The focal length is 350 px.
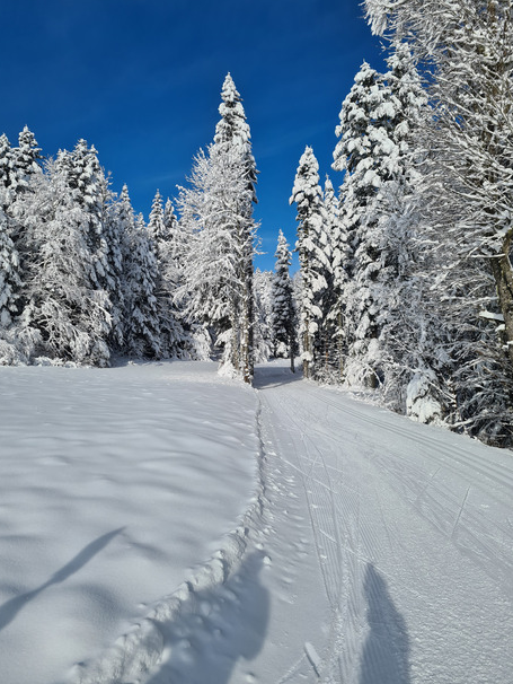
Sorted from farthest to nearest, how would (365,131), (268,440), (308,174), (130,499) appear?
(308,174) → (365,131) → (268,440) → (130,499)

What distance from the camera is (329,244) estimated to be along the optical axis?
81.7 feet

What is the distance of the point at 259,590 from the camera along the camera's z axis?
104 inches

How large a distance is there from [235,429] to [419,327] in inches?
258

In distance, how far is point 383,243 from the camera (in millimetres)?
11516

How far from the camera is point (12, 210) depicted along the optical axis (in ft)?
66.6

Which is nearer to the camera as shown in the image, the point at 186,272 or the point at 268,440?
the point at 268,440

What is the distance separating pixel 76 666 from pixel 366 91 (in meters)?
20.1

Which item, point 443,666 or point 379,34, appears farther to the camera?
point 379,34

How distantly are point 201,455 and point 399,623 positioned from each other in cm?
300

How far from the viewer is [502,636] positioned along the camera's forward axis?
2.32 meters

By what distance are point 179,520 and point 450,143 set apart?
753cm

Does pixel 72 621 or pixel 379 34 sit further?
pixel 379 34

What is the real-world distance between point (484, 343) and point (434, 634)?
696 cm

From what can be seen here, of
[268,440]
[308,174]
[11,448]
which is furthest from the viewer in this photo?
[308,174]

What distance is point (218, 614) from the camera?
2.30 metres

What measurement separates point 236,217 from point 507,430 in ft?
45.3

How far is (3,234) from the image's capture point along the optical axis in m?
17.8

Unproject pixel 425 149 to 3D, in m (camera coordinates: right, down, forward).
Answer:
(3.12, -3.56, 6.48)

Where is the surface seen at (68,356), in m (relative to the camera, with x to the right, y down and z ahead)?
(-11.61, 0.86, 21.64)

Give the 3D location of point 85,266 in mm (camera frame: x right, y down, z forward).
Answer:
(-10295, -4516, 21038)

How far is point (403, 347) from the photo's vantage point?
10.4 meters

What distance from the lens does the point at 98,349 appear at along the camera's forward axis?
21.4m
